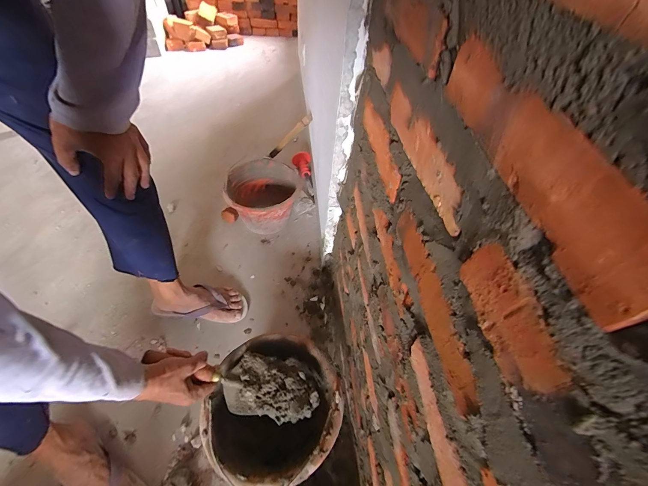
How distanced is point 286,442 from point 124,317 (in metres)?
0.543

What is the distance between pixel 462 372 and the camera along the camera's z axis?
0.681ft

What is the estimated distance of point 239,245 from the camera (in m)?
0.943

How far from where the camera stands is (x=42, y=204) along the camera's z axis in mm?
1032

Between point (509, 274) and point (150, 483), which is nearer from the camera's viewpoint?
point (509, 274)

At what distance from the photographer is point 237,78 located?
1762 mm

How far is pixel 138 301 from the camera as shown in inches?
32.50

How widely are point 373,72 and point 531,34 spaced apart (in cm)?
29.5

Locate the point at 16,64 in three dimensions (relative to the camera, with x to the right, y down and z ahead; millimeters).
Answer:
(-379, -220, 354)

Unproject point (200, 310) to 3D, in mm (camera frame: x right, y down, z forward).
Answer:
(-328, 178, 760)

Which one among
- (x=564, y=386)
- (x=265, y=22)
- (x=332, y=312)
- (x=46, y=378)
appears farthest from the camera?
(x=265, y=22)

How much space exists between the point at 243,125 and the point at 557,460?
163.1cm

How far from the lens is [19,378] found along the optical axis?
28.3 cm

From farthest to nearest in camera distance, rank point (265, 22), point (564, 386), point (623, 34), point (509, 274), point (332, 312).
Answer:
1. point (265, 22)
2. point (332, 312)
3. point (509, 274)
4. point (564, 386)
5. point (623, 34)

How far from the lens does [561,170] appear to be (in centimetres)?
12.6

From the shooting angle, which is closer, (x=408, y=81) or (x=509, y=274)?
(x=509, y=274)

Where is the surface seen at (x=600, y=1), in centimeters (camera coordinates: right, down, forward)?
(10.6, -9.3, 11.0)

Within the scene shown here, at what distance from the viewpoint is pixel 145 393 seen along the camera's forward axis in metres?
0.420

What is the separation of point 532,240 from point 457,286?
0.271 feet

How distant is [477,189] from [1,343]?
433 mm

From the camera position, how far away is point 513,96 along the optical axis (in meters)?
0.148

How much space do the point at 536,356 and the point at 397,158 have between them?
0.241 m

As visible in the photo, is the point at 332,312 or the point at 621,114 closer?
the point at 621,114
